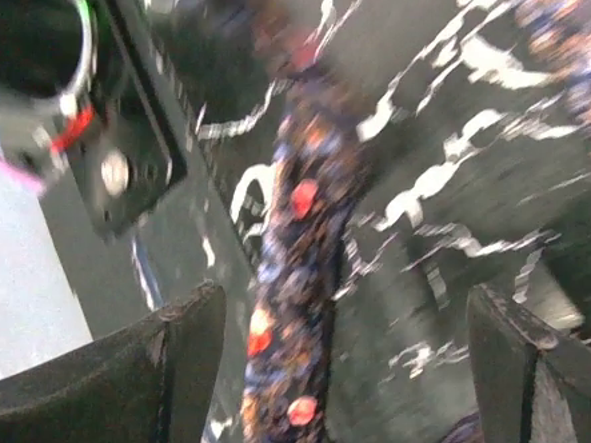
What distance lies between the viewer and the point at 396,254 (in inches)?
8.49

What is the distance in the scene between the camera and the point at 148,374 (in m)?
0.102

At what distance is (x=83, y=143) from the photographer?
13.02 inches

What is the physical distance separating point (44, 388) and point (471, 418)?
15.6 cm

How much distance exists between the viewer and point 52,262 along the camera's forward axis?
0.357m

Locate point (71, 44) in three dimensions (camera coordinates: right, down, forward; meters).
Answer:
(-0.108, -0.087, 0.300)

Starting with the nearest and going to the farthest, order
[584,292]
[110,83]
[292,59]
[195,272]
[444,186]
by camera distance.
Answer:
1. [584,292]
2. [444,186]
3. [292,59]
4. [195,272]
5. [110,83]

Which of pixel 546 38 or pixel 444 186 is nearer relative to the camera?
pixel 546 38

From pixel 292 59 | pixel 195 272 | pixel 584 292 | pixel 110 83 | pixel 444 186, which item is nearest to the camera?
pixel 584 292

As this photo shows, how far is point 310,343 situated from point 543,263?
92mm

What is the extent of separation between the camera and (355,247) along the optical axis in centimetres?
22.7

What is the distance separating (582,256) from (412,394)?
8.1 cm

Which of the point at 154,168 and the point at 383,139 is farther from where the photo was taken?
the point at 154,168

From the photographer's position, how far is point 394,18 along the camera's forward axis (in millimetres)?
214

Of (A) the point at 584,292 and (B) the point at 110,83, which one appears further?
(B) the point at 110,83

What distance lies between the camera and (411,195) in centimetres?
21.1

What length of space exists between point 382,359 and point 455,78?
0.356 ft

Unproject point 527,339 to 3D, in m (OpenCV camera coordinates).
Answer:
(0.041, 0.021, 0.097)

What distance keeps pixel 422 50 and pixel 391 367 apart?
119mm

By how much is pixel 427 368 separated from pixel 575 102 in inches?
4.20

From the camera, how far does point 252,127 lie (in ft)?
0.848

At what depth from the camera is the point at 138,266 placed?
1.012 feet

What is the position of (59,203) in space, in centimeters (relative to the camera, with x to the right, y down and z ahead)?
(-13.3, -1.0, 35.2)
